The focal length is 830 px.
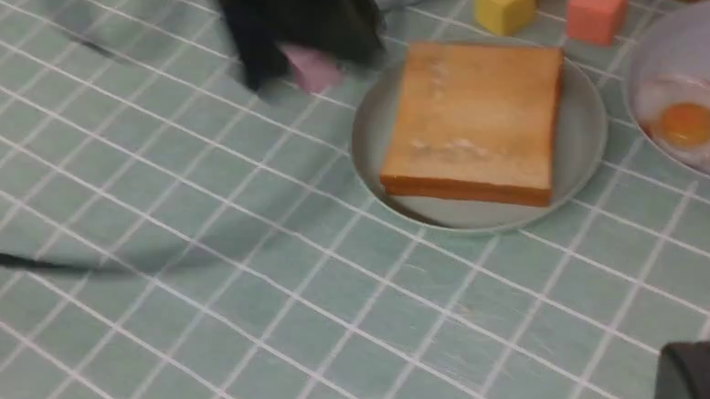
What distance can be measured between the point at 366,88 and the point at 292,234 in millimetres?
147

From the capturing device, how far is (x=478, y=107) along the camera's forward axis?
0.579 meters

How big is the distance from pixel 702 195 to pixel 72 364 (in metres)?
0.441

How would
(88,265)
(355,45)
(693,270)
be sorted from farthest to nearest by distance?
(88,265) > (693,270) > (355,45)

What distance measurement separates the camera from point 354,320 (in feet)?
1.802

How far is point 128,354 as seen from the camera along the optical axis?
56.5cm

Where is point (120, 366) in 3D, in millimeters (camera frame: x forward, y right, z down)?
(560, -157, 112)

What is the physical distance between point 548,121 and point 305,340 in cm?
22.1

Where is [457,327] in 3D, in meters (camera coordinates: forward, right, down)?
(0.532, 0.066, 0.083)

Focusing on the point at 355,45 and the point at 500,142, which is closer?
the point at 355,45

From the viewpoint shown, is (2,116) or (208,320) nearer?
(208,320)

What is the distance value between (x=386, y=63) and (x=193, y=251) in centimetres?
22.3

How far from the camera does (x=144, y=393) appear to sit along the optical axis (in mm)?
545

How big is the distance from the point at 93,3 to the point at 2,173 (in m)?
0.205

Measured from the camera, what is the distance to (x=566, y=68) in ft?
2.048

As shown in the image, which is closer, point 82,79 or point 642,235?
point 642,235

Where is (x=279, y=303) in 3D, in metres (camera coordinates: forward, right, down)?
(0.566, -0.052, 0.071)

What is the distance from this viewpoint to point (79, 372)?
563mm

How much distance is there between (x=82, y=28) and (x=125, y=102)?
118 mm

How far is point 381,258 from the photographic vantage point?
1.880 feet

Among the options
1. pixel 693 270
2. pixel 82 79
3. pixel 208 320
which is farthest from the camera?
pixel 82 79

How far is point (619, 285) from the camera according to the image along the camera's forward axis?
52.9 cm

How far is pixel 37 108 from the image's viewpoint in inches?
28.67
